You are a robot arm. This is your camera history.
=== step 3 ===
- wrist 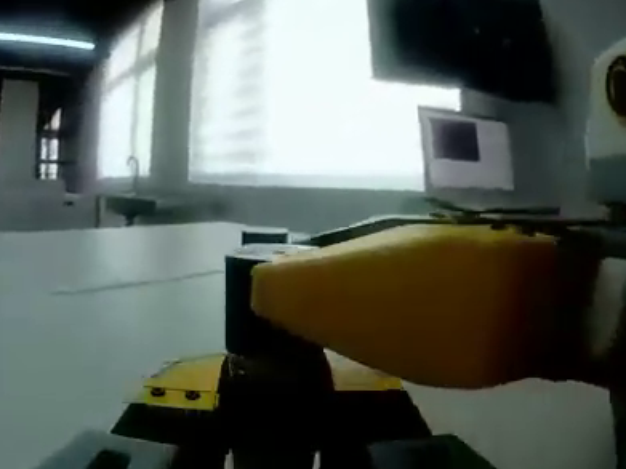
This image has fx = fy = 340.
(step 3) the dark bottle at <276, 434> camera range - 8.4 cm
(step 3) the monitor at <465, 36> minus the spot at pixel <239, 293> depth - 69.5 cm
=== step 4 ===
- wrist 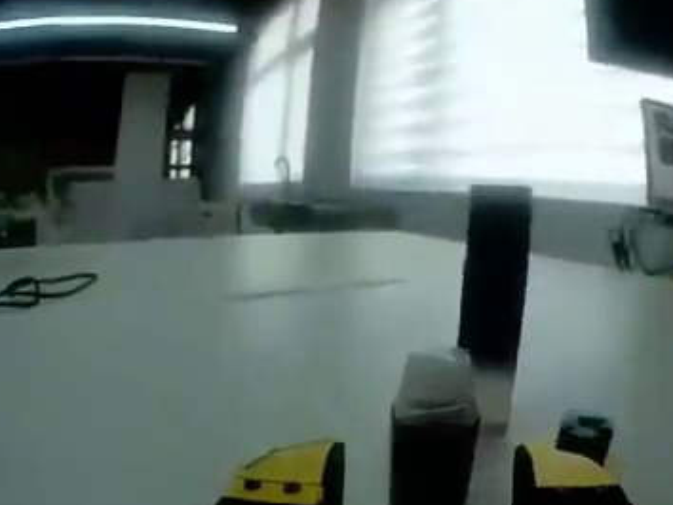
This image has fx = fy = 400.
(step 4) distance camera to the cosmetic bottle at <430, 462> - 9.6 cm
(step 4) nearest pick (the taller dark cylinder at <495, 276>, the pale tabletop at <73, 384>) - the taller dark cylinder
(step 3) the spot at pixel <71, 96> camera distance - 367.6 cm
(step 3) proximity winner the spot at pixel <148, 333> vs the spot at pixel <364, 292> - the spot at pixel <364, 292>
